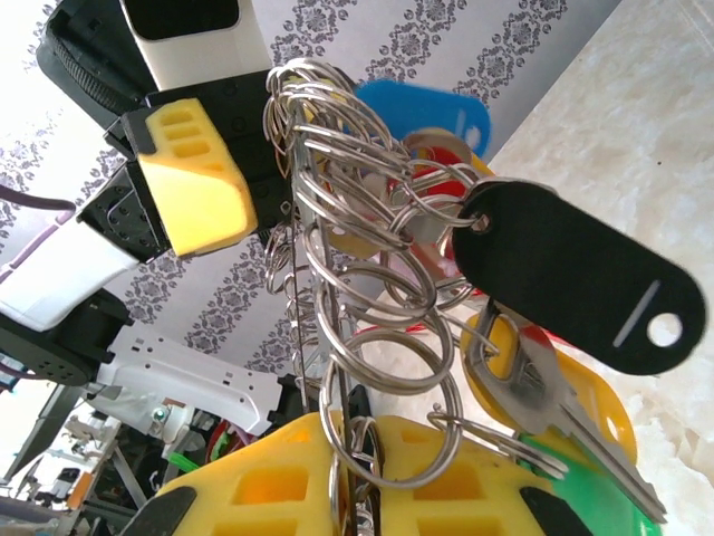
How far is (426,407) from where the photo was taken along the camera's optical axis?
1.743 feet

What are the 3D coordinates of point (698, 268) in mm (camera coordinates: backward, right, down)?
(-343, 270, -3)

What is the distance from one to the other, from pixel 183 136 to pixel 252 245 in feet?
2.124

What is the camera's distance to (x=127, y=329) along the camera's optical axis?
47.8 cm

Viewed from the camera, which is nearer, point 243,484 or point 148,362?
point 243,484

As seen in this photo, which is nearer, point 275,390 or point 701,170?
point 701,170

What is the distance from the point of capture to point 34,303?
15.06 inches

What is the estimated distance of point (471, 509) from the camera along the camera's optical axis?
59mm

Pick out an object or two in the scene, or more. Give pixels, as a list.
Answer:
- black tag (575, 279)

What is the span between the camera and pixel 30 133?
578 mm

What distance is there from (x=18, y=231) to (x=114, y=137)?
0.518 m

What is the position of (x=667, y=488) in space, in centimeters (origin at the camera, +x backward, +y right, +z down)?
(-28.8, 20.6, 14.3)

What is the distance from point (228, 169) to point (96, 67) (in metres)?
0.155

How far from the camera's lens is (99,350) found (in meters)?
0.449

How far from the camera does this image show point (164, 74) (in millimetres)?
179

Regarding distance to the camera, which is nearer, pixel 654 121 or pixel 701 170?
pixel 701 170

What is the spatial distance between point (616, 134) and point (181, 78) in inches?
19.30

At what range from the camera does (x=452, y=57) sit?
68.7 centimetres
